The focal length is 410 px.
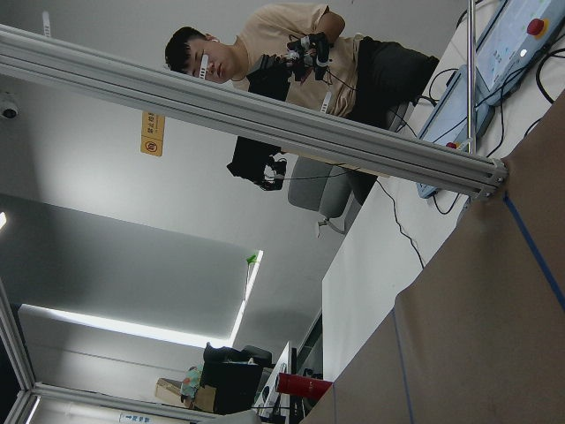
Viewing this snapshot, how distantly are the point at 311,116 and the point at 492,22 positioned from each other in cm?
61.9

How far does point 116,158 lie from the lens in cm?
301.6

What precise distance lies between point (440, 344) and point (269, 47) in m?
1.29

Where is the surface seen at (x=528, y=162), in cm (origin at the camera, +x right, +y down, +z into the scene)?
(36.6, -7.1, 60.9)

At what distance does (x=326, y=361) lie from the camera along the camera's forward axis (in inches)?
64.02

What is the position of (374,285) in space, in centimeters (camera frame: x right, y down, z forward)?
(29.9, 24.6, 133.7)

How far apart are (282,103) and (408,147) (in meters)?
0.20

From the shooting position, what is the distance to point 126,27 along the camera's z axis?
7.862 feet

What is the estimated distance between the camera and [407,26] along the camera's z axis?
7.583 feet

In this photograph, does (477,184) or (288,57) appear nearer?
(477,184)

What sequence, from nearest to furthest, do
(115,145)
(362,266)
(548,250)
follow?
(548,250), (362,266), (115,145)

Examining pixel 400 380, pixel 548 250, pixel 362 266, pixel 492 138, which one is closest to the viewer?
pixel 548 250

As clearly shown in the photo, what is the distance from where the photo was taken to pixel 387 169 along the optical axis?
647 mm

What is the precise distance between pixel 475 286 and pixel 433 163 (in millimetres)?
214

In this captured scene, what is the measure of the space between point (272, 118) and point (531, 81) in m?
0.55

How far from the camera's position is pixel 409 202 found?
1.23m

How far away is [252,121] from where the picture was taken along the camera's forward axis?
0.60 m

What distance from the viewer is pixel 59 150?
2994 mm

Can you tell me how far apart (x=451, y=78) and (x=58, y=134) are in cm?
274.4

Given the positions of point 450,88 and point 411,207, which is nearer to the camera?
point 450,88

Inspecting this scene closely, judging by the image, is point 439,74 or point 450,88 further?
point 439,74

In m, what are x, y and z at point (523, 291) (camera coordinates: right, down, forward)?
(0.330, 0.112, 0.562)

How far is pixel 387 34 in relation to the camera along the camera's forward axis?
7.693 ft
